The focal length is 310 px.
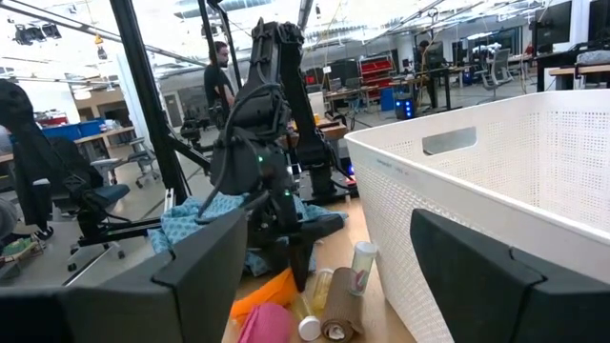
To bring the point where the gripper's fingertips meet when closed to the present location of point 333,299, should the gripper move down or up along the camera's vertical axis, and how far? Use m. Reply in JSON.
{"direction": "down", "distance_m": 0.135}

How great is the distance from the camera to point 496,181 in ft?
1.407

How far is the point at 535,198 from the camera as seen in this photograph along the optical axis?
17.19 inches

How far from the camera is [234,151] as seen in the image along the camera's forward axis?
372mm

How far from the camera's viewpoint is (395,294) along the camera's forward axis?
352 millimetres

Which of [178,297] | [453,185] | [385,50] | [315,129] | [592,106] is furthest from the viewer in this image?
[385,50]

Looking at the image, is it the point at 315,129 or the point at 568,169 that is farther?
the point at 315,129

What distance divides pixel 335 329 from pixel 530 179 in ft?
1.108

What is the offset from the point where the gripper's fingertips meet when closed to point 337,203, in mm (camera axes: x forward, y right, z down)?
(634, 70, 62)

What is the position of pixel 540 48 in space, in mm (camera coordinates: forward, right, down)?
(3414, 2635, -1355)

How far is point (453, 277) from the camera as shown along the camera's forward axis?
0.269 feet

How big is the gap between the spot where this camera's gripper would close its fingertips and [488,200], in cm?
8.7

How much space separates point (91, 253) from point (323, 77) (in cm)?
422.7

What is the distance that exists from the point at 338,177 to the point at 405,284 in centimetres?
52.9

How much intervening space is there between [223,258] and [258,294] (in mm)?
361

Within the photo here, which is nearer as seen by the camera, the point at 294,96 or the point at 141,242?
the point at 294,96

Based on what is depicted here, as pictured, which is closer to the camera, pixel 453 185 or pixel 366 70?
pixel 453 185

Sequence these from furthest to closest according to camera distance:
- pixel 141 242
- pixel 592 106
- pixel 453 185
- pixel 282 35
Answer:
pixel 141 242 > pixel 282 35 > pixel 592 106 > pixel 453 185

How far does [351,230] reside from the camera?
0.605 m

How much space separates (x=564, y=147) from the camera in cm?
40.8

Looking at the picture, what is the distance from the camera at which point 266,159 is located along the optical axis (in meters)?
0.369

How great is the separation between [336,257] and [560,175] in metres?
0.342

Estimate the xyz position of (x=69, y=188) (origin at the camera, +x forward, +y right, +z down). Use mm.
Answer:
(752, -575, 45)

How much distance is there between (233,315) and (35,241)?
12.318 feet

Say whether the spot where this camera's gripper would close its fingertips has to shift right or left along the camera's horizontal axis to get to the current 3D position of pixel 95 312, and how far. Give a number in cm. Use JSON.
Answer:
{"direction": "left", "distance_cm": 3.7}

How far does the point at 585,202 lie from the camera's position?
39.8 centimetres

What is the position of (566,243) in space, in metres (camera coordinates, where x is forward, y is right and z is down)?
(0.112, 0.096, 0.027)
